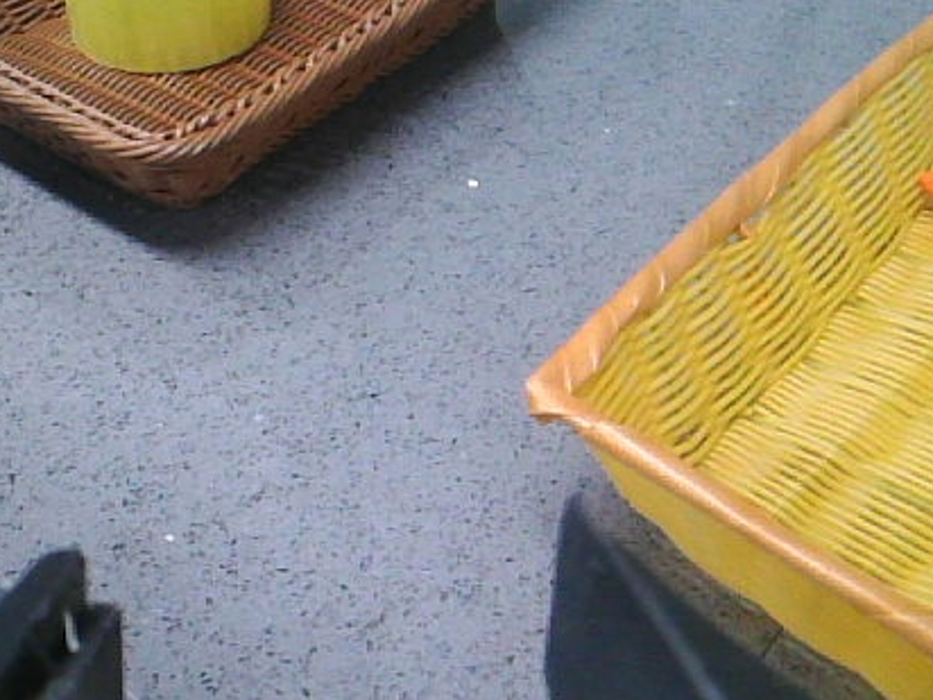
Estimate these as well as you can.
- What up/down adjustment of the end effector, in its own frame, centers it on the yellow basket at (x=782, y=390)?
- 4.0 inches down
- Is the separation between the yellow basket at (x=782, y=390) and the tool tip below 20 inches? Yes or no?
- yes
